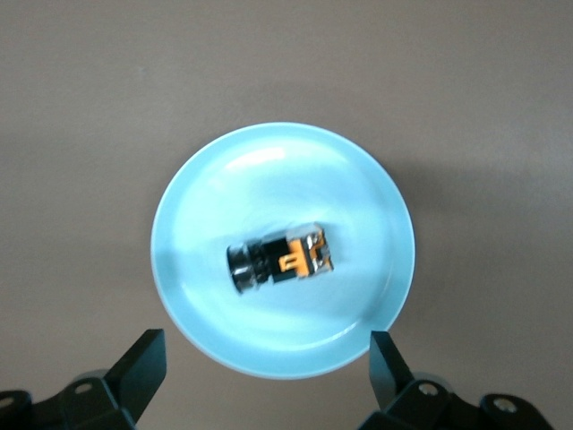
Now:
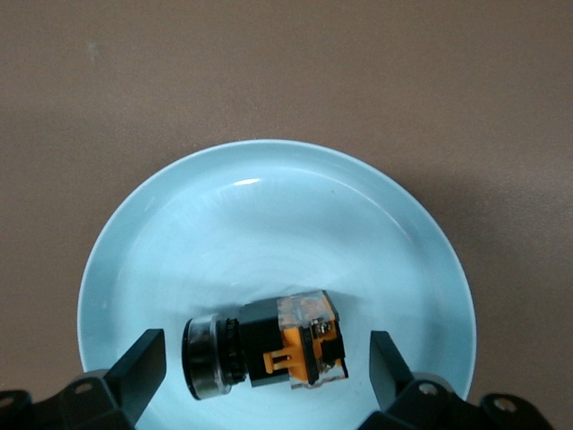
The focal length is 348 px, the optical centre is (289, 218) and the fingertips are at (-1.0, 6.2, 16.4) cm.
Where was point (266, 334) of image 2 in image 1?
[280, 248]
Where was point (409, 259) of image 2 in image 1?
[371, 200]
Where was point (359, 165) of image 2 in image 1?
[339, 139]
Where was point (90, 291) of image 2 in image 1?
[159, 232]
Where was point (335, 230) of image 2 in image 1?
[322, 183]
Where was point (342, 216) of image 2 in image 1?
[327, 174]
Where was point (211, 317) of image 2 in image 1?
[243, 243]
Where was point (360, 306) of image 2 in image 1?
[340, 230]
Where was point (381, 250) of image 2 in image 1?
[354, 195]
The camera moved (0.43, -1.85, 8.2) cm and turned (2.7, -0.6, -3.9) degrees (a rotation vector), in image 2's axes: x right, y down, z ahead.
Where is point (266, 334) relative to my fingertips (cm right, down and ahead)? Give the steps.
Same point in image 1: (280, 248)
Lens distortion: small
Without the rotation = (280, 248) rotated by (-2.7, 0.6, 3.9) degrees = (281, 264)
Parallax in y = 264 − 334 = -70 px
Pixels from centre = 264 − 218 = 46 px
Depth = (focal length × move down − pixels from centre × move ahead) / parallax = (348 × (-1.85) − 46 × 8.2) / (-70) = (-643.8 − 377.2) / (-70) = -1021 / (-70) = 14.6 cm
Right of the camera = (x − centre x) × depth / focal length = (266 − 289) × 14.6 / 348 = -1.0 cm
Down from the camera = (y − centre y) × depth / focal length = (334 − 218) × 14.6 / 348 = 4.9 cm
From the fingertips = (right, down, depth) − fingertips = (-1.0, 4.9, 14.6) − (-1.0, 6.2, 16.4) = (0.0, -1.3, -1.8) cm
Between the fingers? maybe
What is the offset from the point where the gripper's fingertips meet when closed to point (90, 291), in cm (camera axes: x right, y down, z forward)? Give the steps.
Same point in image 1: (159, 232)
Lens distortion: small
Without the rotation = (159, 232) rotated by (-2.7, 0.6, 3.9) degrees = (162, 240)
Parallax in x = 162 − 90 = 72 px
Pixels from centre = 162 − 289 = -127 px
Depth = (focal length × move right − pixels from centre × move ahead) / parallax = (348 × 0.43 − (-127) × 8.2) / 72 = (149.64 − (-1041.4)) / 72 = 1191.04 / 72 = 16.5 cm
Right of the camera = (x − centre x) × depth / focal length = (90 − 289) × 16.5 / 348 = -9.4 cm
Down from the camera = (y − centre y) × depth / focal length = (291 − 218) × 16.5 / 348 = 3.5 cm
From the fingertips = (right, down, depth) − fingertips = (-9.4, 3.5, 16.5) − (-1.0, 6.2, 16.4) = (-8.4, -2.7, 0.1) cm
Between the fingers? no
